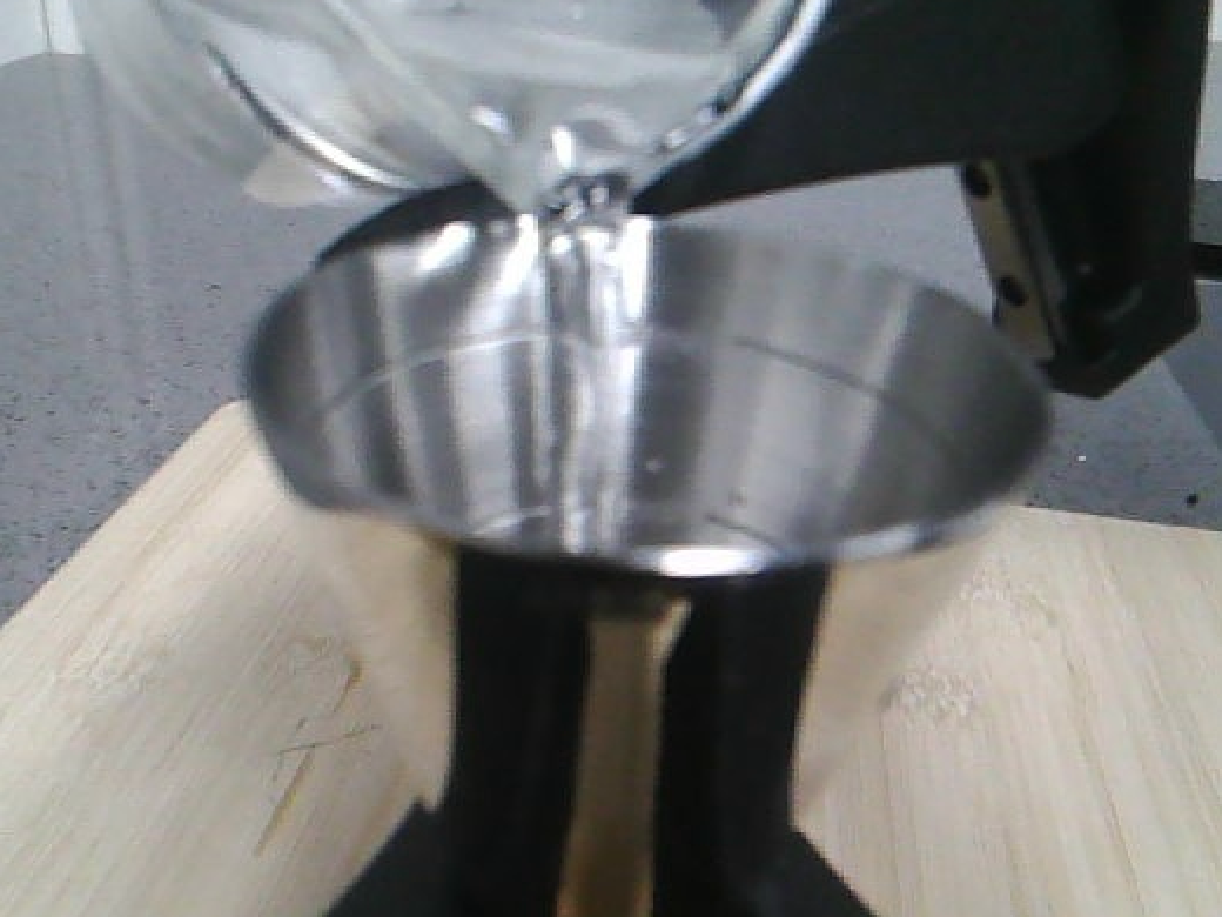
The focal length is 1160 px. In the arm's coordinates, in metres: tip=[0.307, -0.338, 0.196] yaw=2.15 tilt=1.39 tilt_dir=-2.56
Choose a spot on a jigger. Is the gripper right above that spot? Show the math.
Jigger: at (652, 485)
Going straight down, the gripper lands at: (594, 825)
Error right in the image ≈ 0.003 m
Error up in the image ≈ -0.010 m (measured parallel to the ground, though from here the point appears above the landing spot)
Image right, in the arm's axes = (cos(yaw), sin(yaw)) = (cos(2.15), sin(2.15)) = (-0.547, 0.837)
Image up, in the arm's axes = (-sin(yaw), cos(yaw)) = (-0.837, -0.547)
Move = error right × image right + error up × image up = 0.003 × (-0.547, 0.837) + (-0.010) × (-0.837, -0.547) = (0.007, 0.008) m
Target = tip + move = (0.307, -0.338) + (0.007, 0.008) = (0.314, -0.330) m
Length of the move = √(0.007² + 0.008²) = 0.011 m
Lined up (within 0.02 m)? 0.011 < 0.02, so yes
